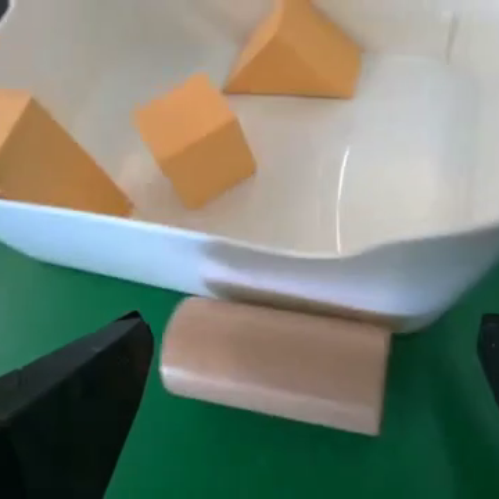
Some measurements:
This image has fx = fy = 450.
### If I stand where the camera is, which way do I move my hand to go from the pale tan block located at x=287, y=365 to the orange block located at x=187, y=124, right or left?
Left

### After a horizontal mirror of the image, is the pale tan block located at x=287, y=365 found to the right or left of the orange block located at x=187, y=124?
Left

